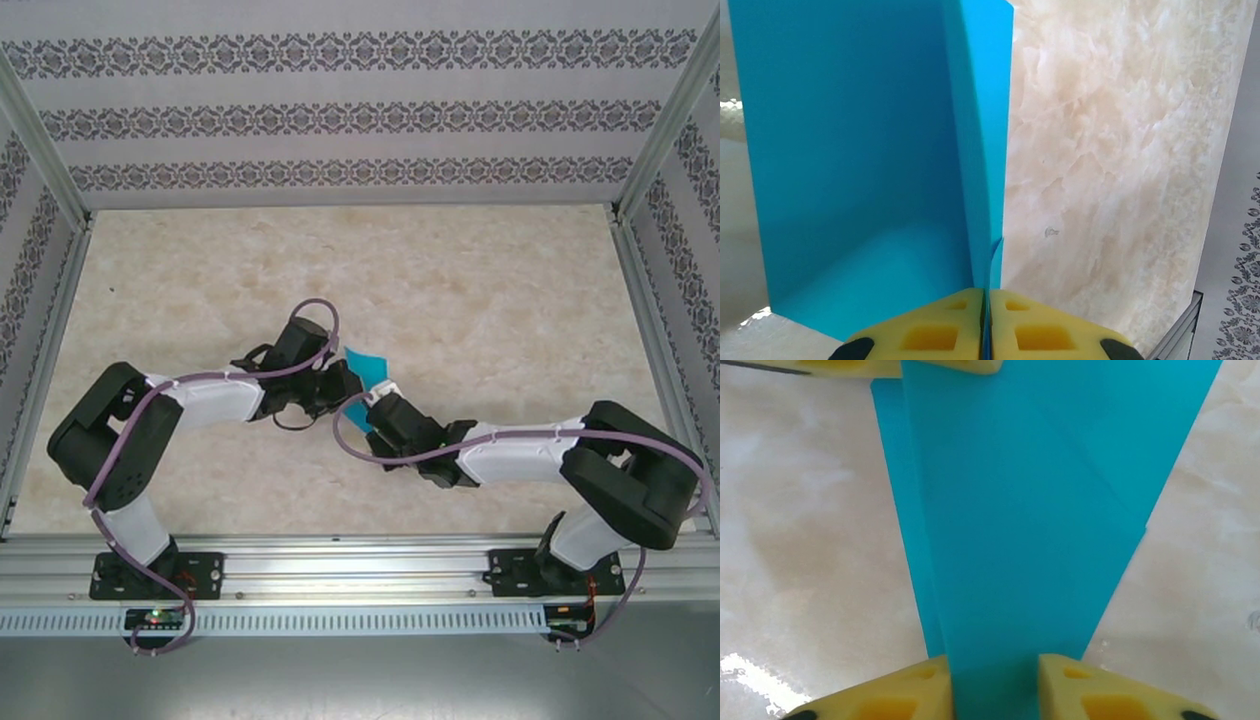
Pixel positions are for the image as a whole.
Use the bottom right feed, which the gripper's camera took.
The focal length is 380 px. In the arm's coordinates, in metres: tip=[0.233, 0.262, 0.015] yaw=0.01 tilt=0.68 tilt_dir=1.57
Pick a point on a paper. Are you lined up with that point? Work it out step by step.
Paper: at (1027, 516)
Spot straight below the gripper: (1001, 669)
Offset right in the image ≈ 0.007 m
Offset up in the image ≈ 0.041 m
Image right, in the arm's axes = (cos(yaw), sin(yaw)) = (cos(0.01), sin(0.01)) = (1.000, 0.010)
Image up, in the arm's axes = (-sin(yaw), cos(yaw)) = (-0.010, 1.000)
Move = offset right · image right + offset up · image up = 0.007 · (1.000, 0.010) + 0.041 · (-0.010, 1.000) = (0.007, 0.041) m
Goal = tip + move = (0.233, 0.262) + (0.007, 0.041) = (0.240, 0.303) m
Length of the move = √(0.007² + 0.041²) = 0.042 m
Lined up (within 0.02 m)? 0.042 ≥ 0.02, so no
